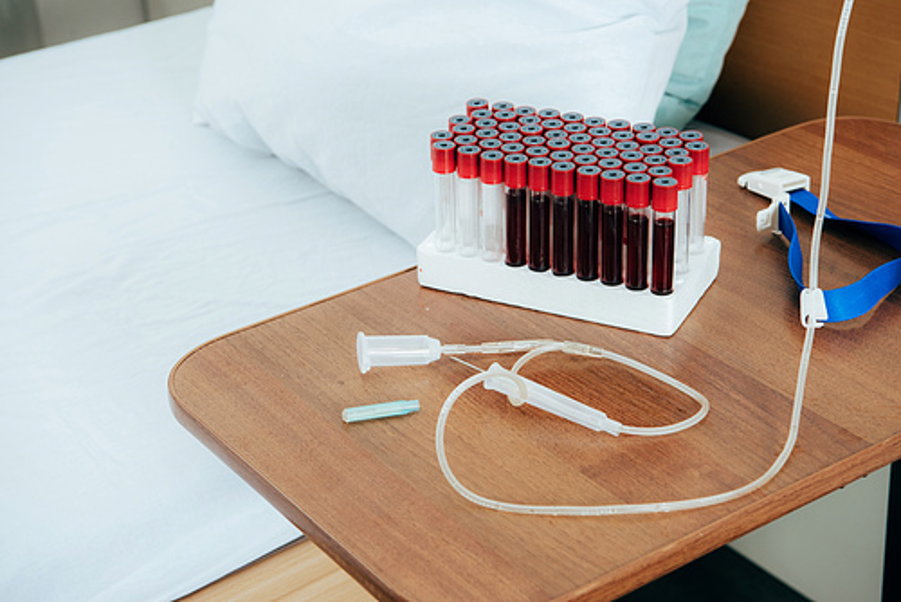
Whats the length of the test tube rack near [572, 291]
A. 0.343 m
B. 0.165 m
B. 0.165 m
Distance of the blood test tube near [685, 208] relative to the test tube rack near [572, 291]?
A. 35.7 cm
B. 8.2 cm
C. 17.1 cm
B. 8.2 cm
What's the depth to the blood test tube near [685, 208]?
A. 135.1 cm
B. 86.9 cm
B. 86.9 cm
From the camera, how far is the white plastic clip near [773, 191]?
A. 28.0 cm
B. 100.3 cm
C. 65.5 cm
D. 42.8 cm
B. 100.3 cm
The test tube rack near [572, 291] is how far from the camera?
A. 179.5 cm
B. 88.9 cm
B. 88.9 cm
